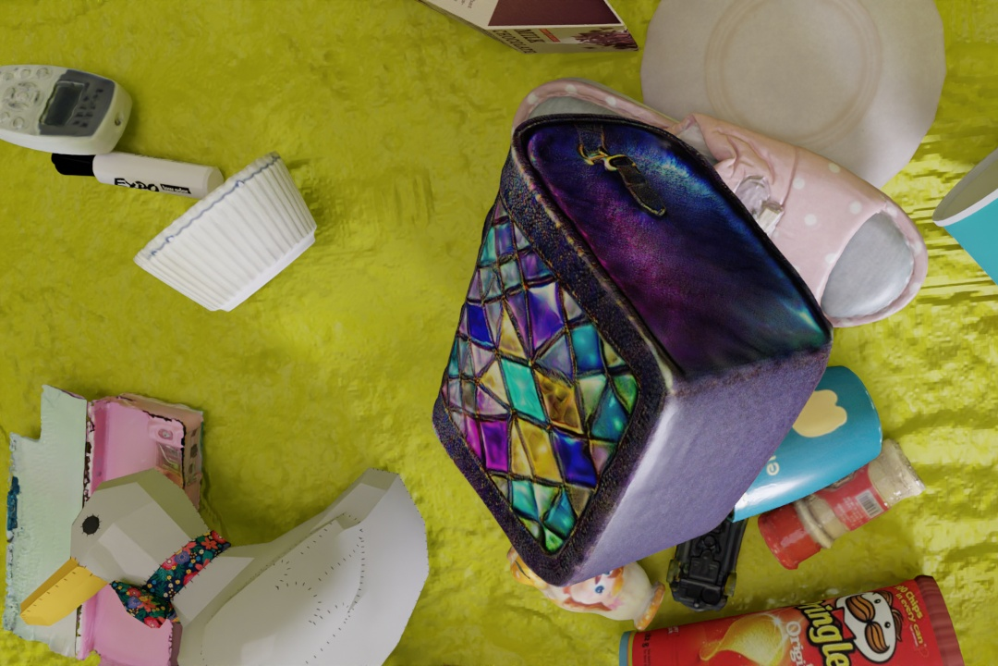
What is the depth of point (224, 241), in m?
0.54
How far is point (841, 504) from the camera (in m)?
0.55
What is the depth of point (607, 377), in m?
0.42
